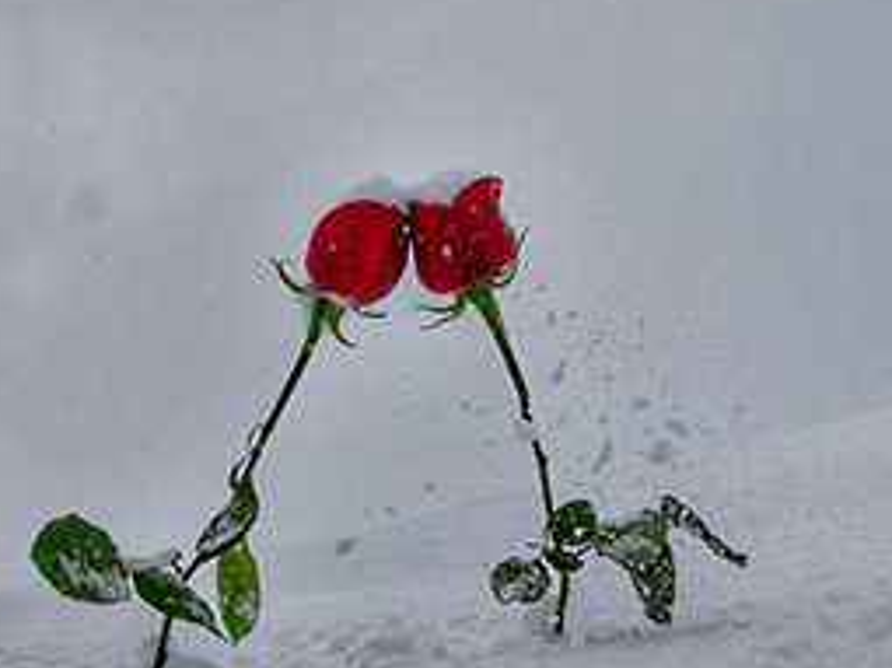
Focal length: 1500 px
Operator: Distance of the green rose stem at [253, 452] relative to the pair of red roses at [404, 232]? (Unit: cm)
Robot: approximately 12.7 cm
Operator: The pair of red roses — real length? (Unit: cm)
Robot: approximately 9.3 cm
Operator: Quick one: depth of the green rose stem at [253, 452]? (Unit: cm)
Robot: approximately 71.1 cm
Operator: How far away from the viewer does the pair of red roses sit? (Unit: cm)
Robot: approximately 69.1 cm
